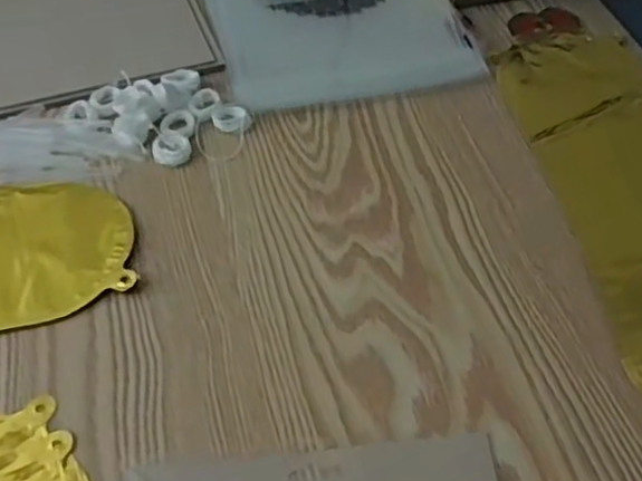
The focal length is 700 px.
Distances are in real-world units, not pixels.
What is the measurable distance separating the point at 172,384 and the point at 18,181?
20.2cm

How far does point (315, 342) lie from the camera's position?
434 millimetres

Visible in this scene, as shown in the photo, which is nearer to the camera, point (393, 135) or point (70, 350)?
point (70, 350)

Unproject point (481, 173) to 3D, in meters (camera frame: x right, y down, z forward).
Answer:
(0.122, -0.051, 0.516)

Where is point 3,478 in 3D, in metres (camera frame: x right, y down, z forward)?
(-0.161, 0.122, 0.392)

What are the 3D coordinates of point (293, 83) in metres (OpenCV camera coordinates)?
(-0.022, -0.130, 0.572)

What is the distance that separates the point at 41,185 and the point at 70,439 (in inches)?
7.56

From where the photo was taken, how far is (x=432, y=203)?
501 mm

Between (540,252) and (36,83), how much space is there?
0.41 m

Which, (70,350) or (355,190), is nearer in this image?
(70,350)

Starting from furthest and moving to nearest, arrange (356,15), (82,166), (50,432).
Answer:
(356,15) → (82,166) → (50,432)

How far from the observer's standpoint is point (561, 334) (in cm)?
43.4

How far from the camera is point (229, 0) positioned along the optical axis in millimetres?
632

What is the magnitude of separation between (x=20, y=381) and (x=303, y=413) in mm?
161

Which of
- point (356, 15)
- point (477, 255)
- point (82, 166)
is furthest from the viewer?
point (356, 15)

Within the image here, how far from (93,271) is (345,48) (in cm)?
27.9

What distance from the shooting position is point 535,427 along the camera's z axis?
398 millimetres

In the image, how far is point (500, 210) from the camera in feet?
1.62

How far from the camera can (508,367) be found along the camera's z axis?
421 millimetres

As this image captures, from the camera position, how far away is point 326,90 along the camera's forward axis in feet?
1.87

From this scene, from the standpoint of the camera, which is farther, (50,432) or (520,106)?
(520,106)

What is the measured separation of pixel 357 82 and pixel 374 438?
0.987 ft

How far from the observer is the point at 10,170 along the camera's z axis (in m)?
0.53
